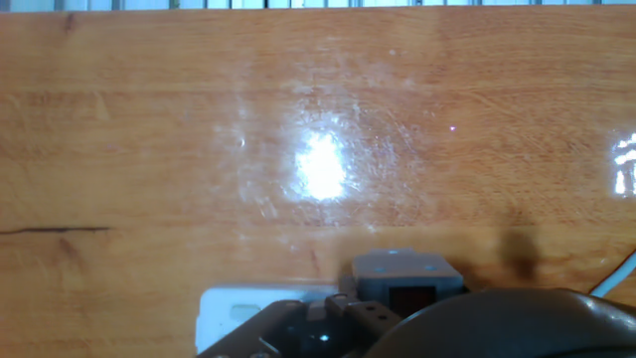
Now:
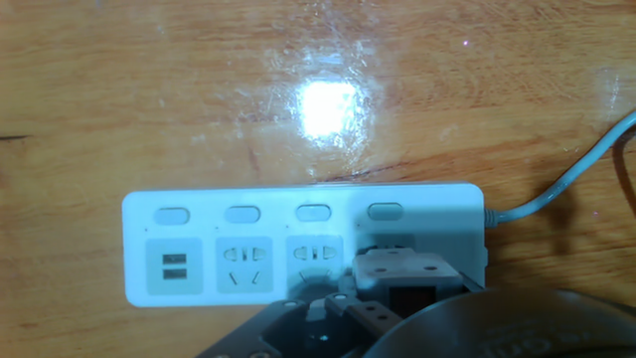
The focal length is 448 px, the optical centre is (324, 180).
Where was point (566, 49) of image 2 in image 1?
[595, 179]
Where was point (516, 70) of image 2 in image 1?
[551, 194]
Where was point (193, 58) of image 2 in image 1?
[267, 167]
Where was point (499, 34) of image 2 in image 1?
[536, 163]
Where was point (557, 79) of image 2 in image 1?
[587, 204]
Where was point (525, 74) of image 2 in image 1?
[559, 198]
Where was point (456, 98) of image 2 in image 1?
[498, 216]
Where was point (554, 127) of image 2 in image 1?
[584, 247]
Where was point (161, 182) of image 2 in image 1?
[230, 276]
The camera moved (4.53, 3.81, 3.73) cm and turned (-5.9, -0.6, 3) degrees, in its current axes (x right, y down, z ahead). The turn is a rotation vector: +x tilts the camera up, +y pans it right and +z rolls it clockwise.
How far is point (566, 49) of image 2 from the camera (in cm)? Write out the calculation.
Same point in image 1: (595, 179)
Lens distortion: small
Corrected for the turn = (595, 179) rotated by (5.9, 0.6, -3) degrees = (602, 118)
Disparity in y = 118 - 49 = 69 px
Pixels from centre = 118 - 180 = -62 px
Depth = (focal length · move down - pixels from centre · move ahead) / disparity = (448 · 3.81 - (-62) · 3.73) / 69 = (1706.88 - (-231.26)) / 69 = 1938.14 / 69 = 28.1 cm
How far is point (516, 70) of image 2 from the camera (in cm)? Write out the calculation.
Same point in image 1: (551, 194)
Lens distortion: small
Corrected for the turn = (551, 194) rotated by (5.9, 0.6, -3) degrees = (557, 136)
Disparity in y = 136 - 70 = 66 px
Pixels from centre = 136 - 180 = -44 px
Depth = (focal length · move down - pixels from centre · move ahead) / disparity = (448 · 3.81 - (-44) · 3.73) / 66 = (1706.88 - (-164.12)) / 66 = 1871 / 66 = 28.3 cm
